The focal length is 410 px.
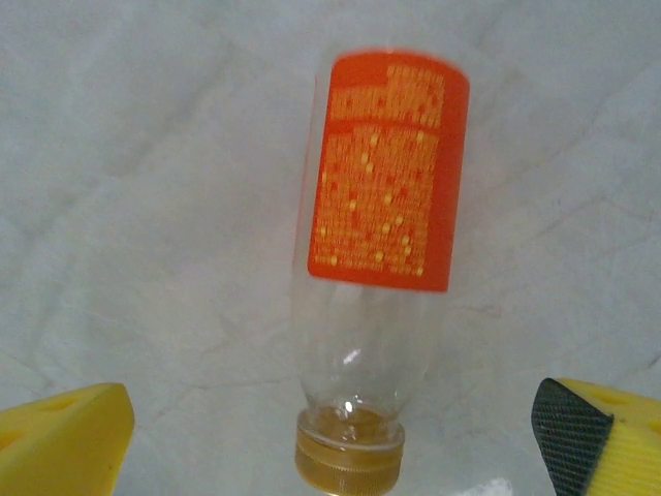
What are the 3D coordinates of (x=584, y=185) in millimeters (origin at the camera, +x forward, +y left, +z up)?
(169, -108, 27)

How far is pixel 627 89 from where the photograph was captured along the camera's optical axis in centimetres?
16.8

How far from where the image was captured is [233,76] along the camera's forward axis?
0.205m

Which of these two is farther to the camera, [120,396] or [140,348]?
[140,348]

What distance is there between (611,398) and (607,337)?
4.07 inches

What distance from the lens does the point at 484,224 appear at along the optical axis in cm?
17.6

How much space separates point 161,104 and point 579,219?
20.7cm

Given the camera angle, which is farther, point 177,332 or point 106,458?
point 177,332

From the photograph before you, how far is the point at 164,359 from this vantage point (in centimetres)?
20.0

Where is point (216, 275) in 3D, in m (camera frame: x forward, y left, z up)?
(0.198, 0.053, -0.013)

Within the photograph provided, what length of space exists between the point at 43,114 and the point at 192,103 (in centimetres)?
9.2

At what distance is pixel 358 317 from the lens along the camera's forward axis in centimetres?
18.2

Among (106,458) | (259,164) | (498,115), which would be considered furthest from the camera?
(259,164)

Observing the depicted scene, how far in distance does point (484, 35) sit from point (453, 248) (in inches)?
3.84

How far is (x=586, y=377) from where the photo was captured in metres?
0.163

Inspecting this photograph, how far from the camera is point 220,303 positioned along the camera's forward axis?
0.197 meters

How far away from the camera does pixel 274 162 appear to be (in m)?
0.197

